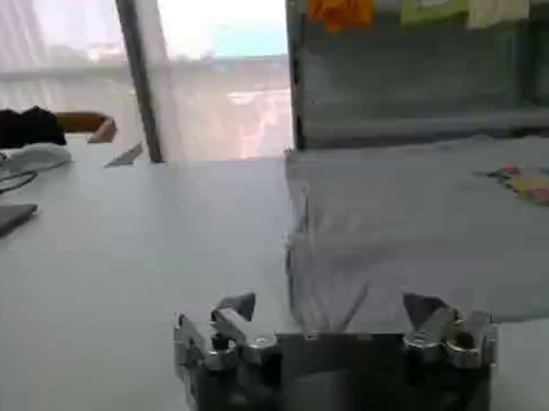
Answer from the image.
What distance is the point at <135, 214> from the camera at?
46.5 centimetres
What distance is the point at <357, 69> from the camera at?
144.9 centimetres
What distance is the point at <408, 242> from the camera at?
33.7 centimetres
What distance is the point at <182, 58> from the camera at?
169.2 centimetres
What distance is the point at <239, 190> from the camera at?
51.5 centimetres
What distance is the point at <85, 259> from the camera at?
37.0 centimetres
